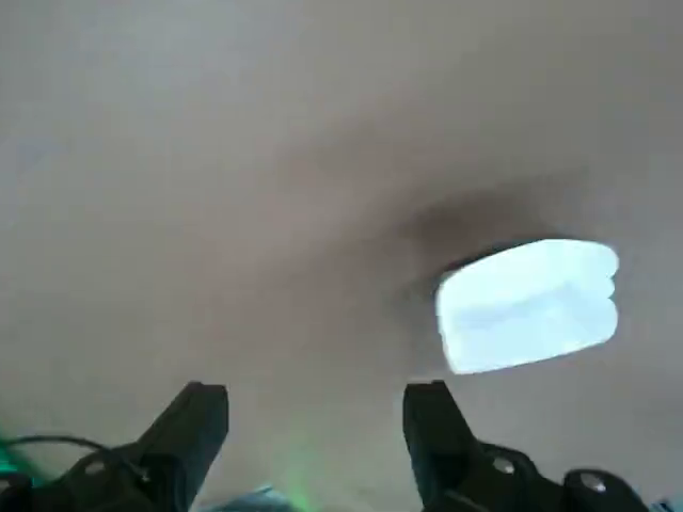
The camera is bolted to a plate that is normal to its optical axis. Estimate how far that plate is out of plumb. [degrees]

65

